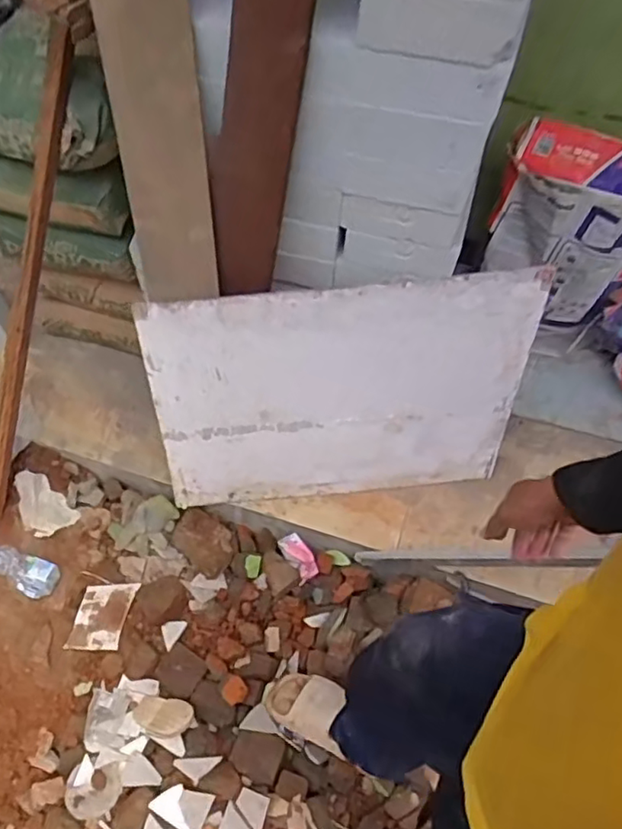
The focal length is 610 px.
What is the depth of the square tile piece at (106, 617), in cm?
145.1
